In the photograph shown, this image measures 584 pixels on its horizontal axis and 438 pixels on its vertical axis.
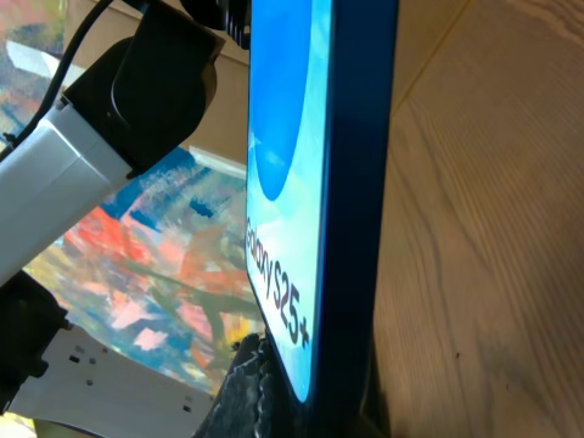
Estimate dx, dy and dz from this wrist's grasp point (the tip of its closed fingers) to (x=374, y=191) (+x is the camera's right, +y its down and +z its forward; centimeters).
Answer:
(1.6, -3.8, -4.4)

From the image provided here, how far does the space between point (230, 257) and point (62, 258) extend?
491 mm

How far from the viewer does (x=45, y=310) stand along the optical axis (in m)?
0.312

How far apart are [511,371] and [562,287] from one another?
0.077 m

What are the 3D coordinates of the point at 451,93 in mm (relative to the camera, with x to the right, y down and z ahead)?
(225, -178, 567)

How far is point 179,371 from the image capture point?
1.446 m

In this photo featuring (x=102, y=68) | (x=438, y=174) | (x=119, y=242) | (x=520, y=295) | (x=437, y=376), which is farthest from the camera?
(x=119, y=242)

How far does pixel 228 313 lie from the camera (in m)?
1.206

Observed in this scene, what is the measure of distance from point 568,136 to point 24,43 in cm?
86.3

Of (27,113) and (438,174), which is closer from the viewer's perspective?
(438,174)

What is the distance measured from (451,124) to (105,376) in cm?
49.9

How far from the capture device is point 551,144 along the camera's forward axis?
0.365 metres

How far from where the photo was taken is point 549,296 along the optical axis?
0.316 m

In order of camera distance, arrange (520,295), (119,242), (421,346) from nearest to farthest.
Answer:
(520,295) < (421,346) < (119,242)

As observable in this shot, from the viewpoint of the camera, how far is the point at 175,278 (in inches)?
43.89

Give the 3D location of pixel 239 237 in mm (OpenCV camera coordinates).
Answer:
(-136, 48, 1000)

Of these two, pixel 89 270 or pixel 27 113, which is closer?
pixel 27 113

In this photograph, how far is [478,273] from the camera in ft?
1.299

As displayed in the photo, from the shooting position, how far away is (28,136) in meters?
0.201

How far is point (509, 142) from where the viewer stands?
16.48 inches

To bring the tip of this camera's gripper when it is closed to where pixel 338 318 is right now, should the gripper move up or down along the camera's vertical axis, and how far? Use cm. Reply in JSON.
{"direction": "up", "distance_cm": 2.1}

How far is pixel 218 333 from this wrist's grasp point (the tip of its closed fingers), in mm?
1253

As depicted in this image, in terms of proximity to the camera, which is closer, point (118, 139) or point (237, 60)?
point (118, 139)

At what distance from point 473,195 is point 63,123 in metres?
0.404

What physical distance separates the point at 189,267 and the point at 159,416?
0.779 meters

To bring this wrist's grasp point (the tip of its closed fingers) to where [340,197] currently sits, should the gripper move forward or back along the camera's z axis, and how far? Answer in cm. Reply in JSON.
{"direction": "back", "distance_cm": 4.4}

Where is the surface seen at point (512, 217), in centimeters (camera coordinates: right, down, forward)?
(20.5, -0.2, 37.8)
